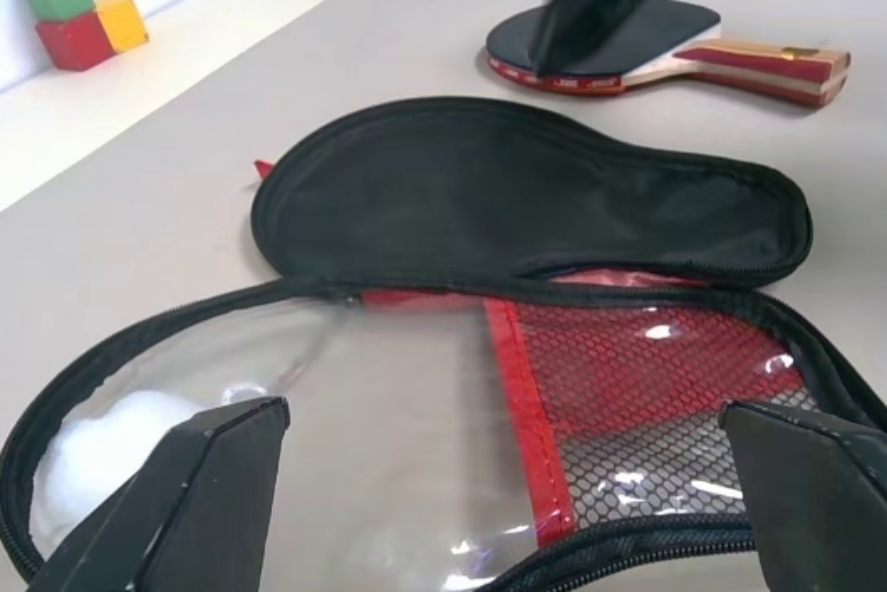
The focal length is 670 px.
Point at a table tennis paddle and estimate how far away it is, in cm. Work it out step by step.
Pixel: (666, 41)
Opposite edges: (487, 40), (848, 58)
Span in pixels = √((848 - 487)² + (58 - 40)²) = 361 px
Real span ≈ 24.9 cm
Depth = focal length × real span / span in pixels = 670 × 24.9 / 361 = 46.2 cm
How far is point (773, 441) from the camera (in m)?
0.09
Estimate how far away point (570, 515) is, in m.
0.18
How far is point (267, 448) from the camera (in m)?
0.10
